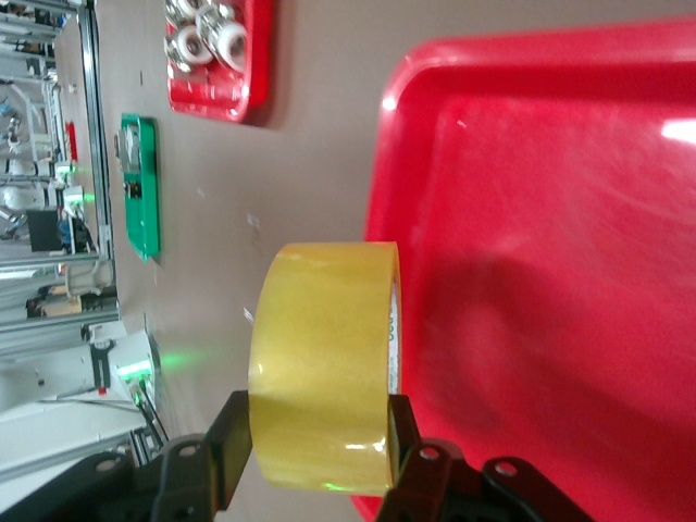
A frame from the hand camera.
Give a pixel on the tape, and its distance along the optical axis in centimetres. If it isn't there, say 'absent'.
(326, 359), 14 cm

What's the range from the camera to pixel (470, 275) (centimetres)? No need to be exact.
26 cm

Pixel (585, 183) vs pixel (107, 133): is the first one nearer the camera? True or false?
true

